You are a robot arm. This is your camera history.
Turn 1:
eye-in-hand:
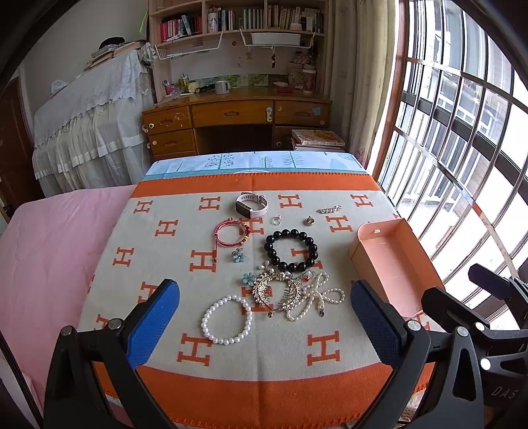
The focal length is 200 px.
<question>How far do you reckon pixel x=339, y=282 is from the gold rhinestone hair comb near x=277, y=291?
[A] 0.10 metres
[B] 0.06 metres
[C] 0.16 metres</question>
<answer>[A] 0.10 metres</answer>
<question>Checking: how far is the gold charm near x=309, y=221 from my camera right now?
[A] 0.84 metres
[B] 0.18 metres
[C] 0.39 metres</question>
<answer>[C] 0.39 metres</answer>
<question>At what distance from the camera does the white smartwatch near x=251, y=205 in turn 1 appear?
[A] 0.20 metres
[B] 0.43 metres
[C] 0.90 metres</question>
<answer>[B] 0.43 metres</answer>
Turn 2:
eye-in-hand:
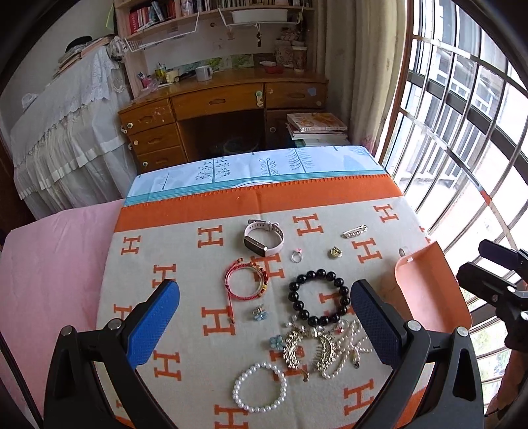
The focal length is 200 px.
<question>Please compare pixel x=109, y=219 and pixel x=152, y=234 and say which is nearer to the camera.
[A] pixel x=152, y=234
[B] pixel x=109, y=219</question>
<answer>[A] pixel x=152, y=234</answer>
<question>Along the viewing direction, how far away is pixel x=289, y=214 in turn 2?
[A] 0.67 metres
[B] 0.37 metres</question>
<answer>[B] 0.37 metres</answer>
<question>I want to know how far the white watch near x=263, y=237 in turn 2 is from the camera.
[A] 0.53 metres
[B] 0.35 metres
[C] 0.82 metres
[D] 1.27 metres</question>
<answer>[B] 0.35 metres</answer>
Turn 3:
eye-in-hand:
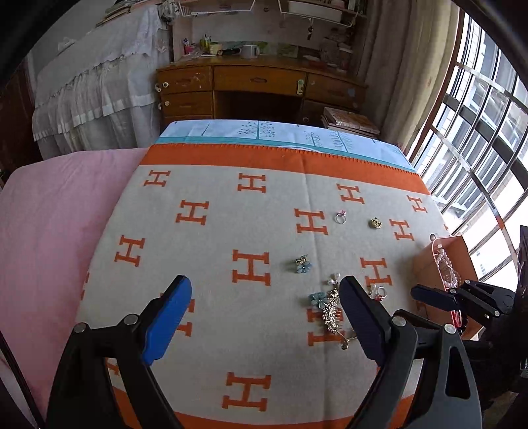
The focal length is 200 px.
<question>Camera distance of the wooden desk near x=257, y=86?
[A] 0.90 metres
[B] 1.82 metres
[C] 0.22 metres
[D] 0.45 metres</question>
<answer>[A] 0.90 metres</answer>
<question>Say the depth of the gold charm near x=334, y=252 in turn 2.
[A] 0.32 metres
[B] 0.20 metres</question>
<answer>[A] 0.32 metres</answer>
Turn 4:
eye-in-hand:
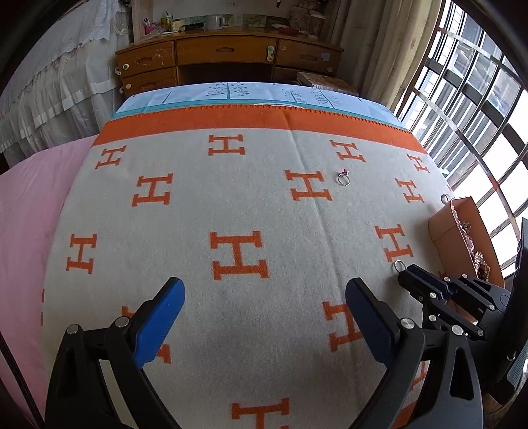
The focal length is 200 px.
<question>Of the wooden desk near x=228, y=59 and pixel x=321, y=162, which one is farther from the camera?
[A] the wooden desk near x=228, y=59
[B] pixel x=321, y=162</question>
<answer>[A] the wooden desk near x=228, y=59</answer>
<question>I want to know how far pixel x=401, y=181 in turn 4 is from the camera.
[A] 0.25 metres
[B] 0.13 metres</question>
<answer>[A] 0.25 metres</answer>
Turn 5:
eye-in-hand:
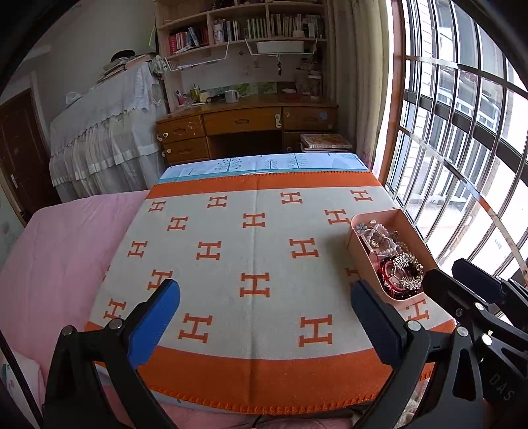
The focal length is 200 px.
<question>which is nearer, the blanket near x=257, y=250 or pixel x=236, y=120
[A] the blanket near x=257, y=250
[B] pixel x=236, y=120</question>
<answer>[A] the blanket near x=257, y=250</answer>
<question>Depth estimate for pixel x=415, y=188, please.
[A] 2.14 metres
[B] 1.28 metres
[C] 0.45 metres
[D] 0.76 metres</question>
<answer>[D] 0.76 metres</answer>
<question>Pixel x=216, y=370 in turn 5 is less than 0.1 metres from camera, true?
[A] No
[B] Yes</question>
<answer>[A] No</answer>
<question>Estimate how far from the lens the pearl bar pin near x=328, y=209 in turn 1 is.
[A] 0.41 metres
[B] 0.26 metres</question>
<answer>[A] 0.41 metres</answer>
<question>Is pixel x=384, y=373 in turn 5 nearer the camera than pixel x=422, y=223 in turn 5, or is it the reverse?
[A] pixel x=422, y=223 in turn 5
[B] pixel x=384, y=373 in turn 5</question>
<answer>[B] pixel x=384, y=373 in turn 5</answer>
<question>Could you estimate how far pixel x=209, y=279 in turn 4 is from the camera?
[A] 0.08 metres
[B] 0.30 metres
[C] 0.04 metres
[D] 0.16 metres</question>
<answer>[D] 0.16 metres</answer>
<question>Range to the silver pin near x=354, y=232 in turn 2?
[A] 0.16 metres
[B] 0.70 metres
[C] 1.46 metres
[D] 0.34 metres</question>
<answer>[D] 0.34 metres</answer>
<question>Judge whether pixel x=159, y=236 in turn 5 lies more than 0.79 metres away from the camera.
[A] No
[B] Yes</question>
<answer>[A] No</answer>
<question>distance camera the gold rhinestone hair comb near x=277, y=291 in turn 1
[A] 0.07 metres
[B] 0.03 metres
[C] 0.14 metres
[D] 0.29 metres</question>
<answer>[D] 0.29 metres</answer>
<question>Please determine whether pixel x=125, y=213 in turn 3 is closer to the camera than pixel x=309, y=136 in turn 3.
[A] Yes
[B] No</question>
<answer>[A] Yes</answer>
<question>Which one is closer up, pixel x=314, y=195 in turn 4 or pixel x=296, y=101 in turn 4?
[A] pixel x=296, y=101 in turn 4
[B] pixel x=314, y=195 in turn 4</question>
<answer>[B] pixel x=314, y=195 in turn 4</answer>
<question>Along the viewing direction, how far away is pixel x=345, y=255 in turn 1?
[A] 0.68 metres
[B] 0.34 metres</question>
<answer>[B] 0.34 metres</answer>
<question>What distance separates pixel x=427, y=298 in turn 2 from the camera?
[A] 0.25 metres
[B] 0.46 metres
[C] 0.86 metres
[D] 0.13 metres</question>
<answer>[A] 0.25 metres</answer>
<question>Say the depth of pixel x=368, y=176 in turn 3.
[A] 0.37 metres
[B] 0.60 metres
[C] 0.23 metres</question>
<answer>[A] 0.37 metres</answer>
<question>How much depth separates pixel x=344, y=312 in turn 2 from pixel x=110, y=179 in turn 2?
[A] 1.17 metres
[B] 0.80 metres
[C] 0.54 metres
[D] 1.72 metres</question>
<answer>[B] 0.80 metres</answer>
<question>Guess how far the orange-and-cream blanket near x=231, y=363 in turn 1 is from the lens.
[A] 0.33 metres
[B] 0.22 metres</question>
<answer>[B] 0.22 metres</answer>
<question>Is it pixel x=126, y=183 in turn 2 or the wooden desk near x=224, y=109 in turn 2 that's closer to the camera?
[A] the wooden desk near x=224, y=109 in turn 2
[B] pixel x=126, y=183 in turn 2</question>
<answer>[A] the wooden desk near x=224, y=109 in turn 2</answer>
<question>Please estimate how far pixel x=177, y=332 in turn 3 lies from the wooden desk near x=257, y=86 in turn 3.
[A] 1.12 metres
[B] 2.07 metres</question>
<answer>[A] 1.12 metres</answer>
